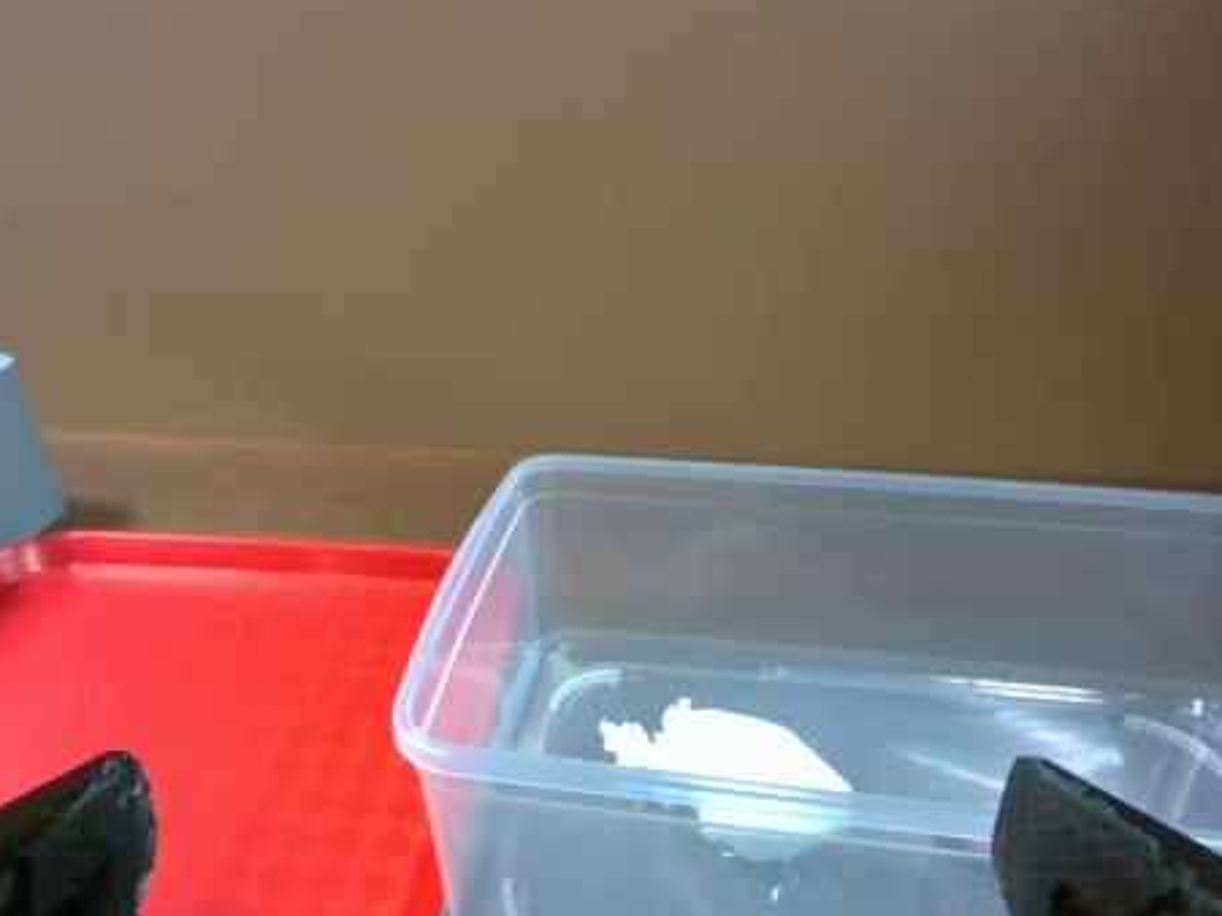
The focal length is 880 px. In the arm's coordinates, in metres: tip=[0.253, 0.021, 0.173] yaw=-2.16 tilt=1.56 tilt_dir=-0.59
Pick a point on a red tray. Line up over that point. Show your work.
Red tray: pixel (193, 651)
Going straight down, the gripper lands: below the picture
Error right in the picture ~ -0.181 m
Error up in the picture ~ 0.270 m
Picture right, in the arm's axes = (cos(yaw), sin(yaw)) = (cos(-2.16), sin(-2.16)) = (-0.556, -0.831)
Picture up, in the arm's axes = (-sin(yaw), cos(yaw)) = (0.831, -0.556)
Move = error right * picture right + error up * picture up = -0.181 * (-0.556, -0.831) + 0.270 * (0.831, -0.556) = (0.325, 0.000) m
New position = tip + move = (0.253, 0.021) + (0.325, 0.000) = (0.578, 0.021) m
Length of the move = sqrt(0.325**2 + 0.000**2) = 0.325 m
Lined up already (within 0.02 m)? 0.325 >= 0.02, so no
